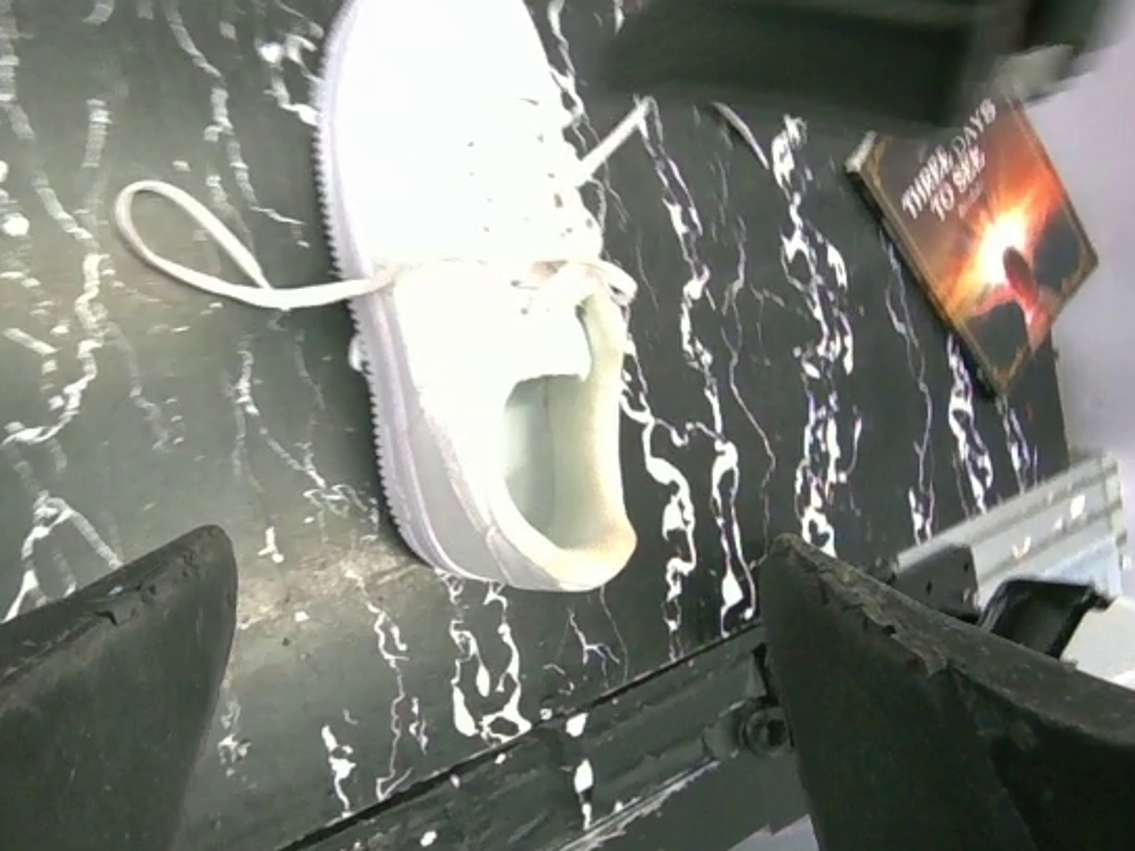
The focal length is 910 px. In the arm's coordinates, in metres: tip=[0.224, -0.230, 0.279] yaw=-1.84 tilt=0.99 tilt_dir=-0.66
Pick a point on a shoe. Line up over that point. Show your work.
Shoe: pixel (485, 293)
Spot straight below the gripper: (190, 484)
Error right in the image ≈ 0.093 m
Error up in the image ≈ 0.076 m
Image right, in the arm's axes = (cos(yaw), sin(yaw)) = (cos(-1.84), sin(-1.84)) = (-0.266, -0.964)
Image up, in the arm's axes = (-sin(yaw), cos(yaw)) = (0.964, -0.266)
Move = error right · image right + error up · image up = 0.093 · (-0.266, -0.964) + 0.076 · (0.964, -0.266) = (0.049, -0.110) m
Goal = tip + move = (0.224, -0.230) + (0.049, -0.110) = (0.273, -0.340) m
Length of the move = √(0.049² + (-0.110)²) = 0.120 m
Lined up to begin with (within 0.02 m)? 0.120 ≥ 0.02, so no
